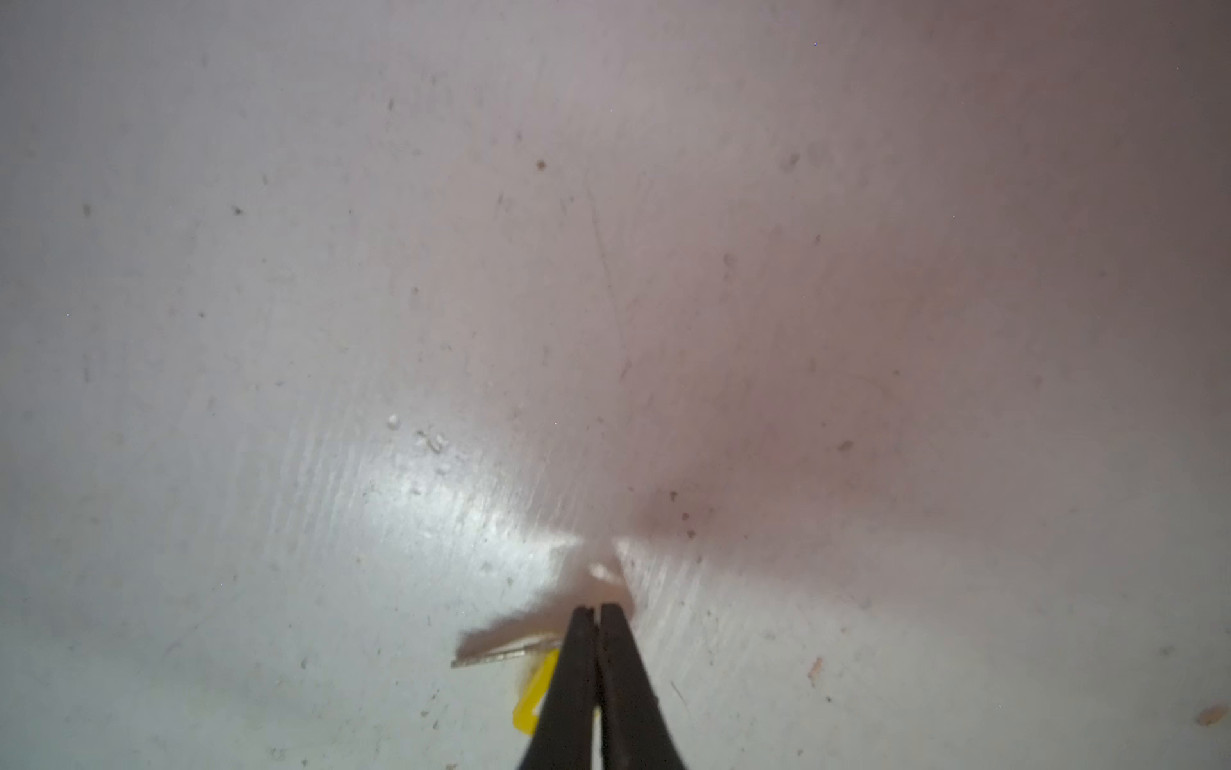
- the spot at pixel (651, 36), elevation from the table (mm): 0
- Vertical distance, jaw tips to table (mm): 22
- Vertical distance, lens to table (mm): 101
